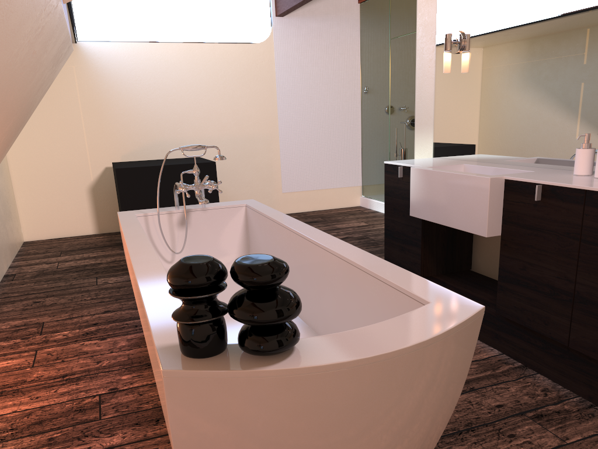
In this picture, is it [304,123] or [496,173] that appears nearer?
[496,173]

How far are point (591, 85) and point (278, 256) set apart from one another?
158 cm

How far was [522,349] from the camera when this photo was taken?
2356 mm

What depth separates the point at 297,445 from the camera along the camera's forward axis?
3.76ft

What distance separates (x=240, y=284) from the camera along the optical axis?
1.03m

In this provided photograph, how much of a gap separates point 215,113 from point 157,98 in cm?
64

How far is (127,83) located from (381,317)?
15.2 feet

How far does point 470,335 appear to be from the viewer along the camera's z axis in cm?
129

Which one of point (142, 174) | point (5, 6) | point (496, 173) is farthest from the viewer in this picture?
point (142, 174)

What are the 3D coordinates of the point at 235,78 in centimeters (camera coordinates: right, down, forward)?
(-70, -184, 572)

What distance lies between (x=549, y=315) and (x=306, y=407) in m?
1.47

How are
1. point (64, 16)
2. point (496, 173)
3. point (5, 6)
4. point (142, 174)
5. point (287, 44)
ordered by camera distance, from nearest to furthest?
point (5, 6)
point (64, 16)
point (496, 173)
point (142, 174)
point (287, 44)

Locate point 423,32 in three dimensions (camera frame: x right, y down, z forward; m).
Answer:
(0.79, -1.35, 3.29)

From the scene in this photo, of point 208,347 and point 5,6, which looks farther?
point 5,6

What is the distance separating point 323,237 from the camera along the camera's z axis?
6.91 feet

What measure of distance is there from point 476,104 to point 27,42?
2236mm

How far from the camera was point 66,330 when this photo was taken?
117 inches

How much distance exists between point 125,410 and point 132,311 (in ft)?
3.84

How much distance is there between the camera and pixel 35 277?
4.04 metres

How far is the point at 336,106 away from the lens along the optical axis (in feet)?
20.4

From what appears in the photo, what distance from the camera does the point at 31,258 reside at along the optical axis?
464cm

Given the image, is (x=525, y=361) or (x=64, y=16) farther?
(x=525, y=361)

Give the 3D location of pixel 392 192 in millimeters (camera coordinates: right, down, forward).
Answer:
(569, -321, 3160)
